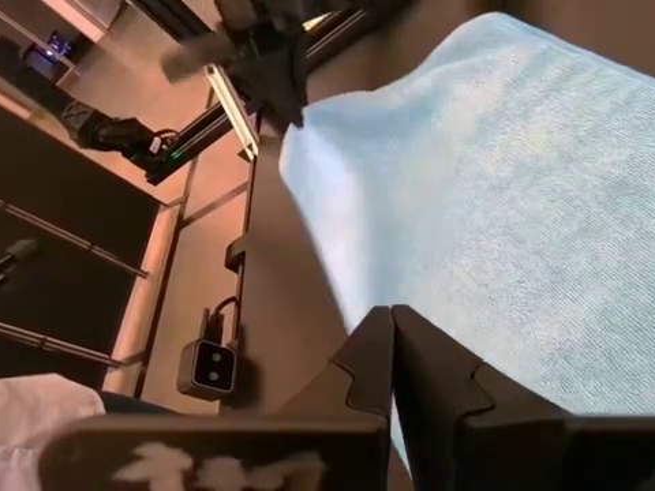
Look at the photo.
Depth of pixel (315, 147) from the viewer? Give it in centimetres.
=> 43 centimetres
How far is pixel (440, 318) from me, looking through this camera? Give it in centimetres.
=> 31 centimetres
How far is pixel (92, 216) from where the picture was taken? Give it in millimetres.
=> 2468 millimetres
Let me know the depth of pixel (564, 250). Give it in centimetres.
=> 28 centimetres
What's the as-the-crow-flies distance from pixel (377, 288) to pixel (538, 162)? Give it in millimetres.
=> 155 millimetres
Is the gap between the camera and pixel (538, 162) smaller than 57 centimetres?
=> Yes
